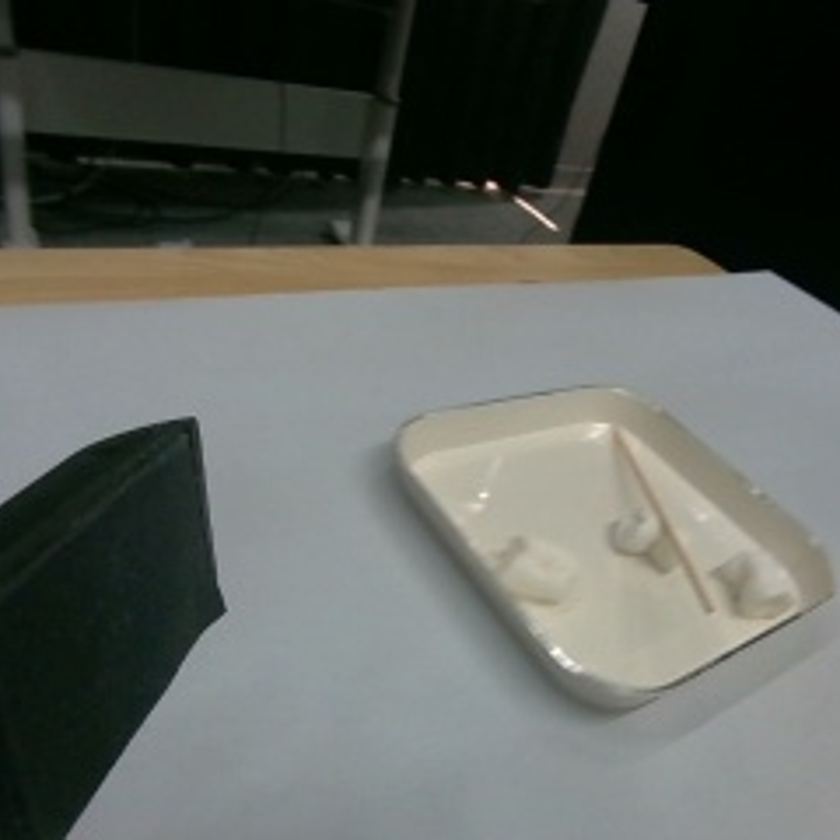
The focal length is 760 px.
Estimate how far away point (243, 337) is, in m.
0.37
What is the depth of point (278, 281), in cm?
46.1
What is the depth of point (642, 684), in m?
0.26
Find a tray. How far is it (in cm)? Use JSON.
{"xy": [593, 673], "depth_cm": 23.4}
